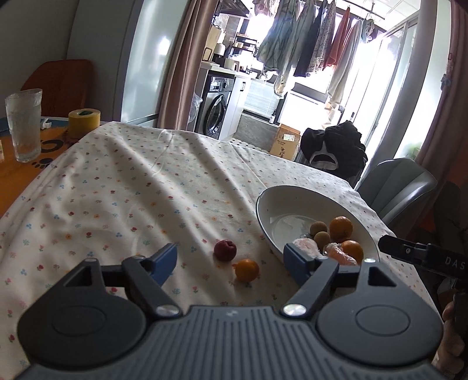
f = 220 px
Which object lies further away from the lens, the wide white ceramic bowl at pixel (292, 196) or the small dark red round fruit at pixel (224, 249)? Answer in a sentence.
The wide white ceramic bowl is farther.
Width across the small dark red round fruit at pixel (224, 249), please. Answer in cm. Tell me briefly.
Best guess: 2.6 cm.
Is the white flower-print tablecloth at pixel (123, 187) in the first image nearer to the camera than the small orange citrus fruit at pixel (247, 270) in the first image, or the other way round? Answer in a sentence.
The small orange citrus fruit is nearer.
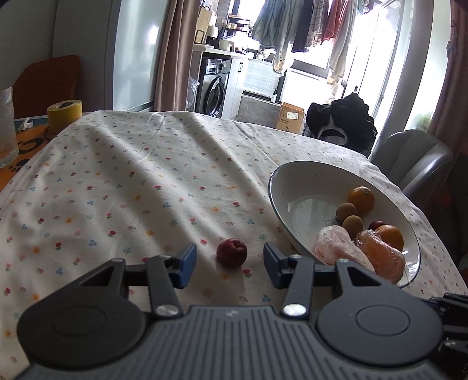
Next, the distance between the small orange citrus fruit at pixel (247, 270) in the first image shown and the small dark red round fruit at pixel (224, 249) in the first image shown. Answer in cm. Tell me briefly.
Around 3.4 cm.
